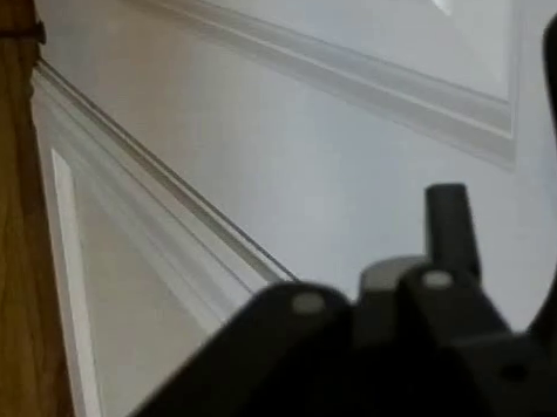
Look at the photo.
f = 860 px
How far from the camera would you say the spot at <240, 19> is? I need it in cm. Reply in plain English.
The spot at <240, 19> has a depth from the camera of 47.1 centimeters.

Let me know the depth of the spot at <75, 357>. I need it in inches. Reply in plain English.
The depth of the spot at <75, 357> is 47.6 inches.

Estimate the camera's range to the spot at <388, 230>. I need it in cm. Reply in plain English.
The depth of the spot at <388, 230> is 34.8 centimeters.

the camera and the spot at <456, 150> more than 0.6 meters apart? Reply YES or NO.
NO

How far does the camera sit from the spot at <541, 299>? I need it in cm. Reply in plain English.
The spot at <541, 299> sits 26.1 centimeters from the camera.

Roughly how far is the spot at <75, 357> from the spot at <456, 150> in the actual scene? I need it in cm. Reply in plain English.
Straight-line distance, the spot at <75, 357> to the spot at <456, 150>: 99.4 centimeters.

